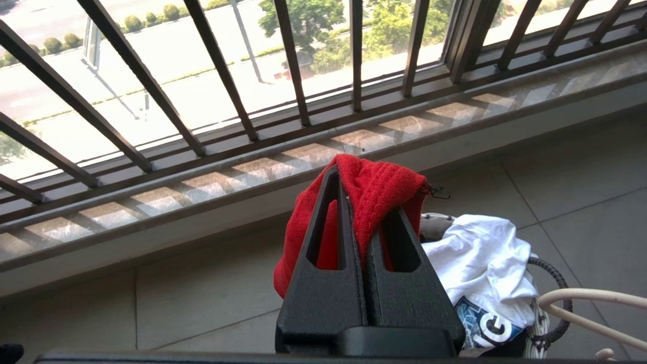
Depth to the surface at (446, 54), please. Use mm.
about 830 millimeters
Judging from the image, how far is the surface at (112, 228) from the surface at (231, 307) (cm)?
about 37.5 centimeters
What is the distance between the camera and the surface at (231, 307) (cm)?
about 92.9 centimeters
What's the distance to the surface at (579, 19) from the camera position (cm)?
about 83.8 centimeters
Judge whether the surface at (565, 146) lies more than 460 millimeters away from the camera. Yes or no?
yes
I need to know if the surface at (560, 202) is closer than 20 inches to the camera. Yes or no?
no
